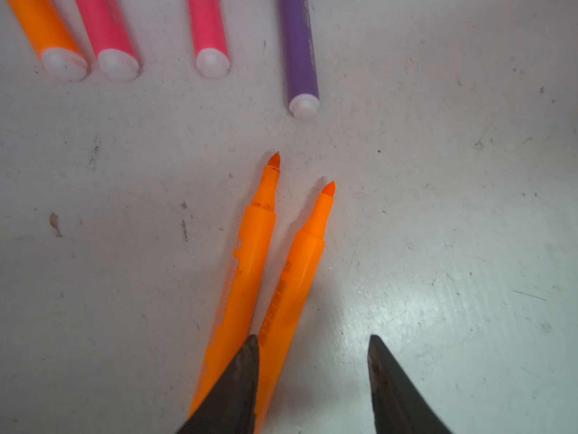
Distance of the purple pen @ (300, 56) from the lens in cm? 11.9
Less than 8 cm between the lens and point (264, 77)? no
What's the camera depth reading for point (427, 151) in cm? 12.7
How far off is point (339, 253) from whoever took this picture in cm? 12.2
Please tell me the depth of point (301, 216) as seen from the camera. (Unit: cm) 12.2
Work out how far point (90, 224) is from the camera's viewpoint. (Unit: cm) 12.0
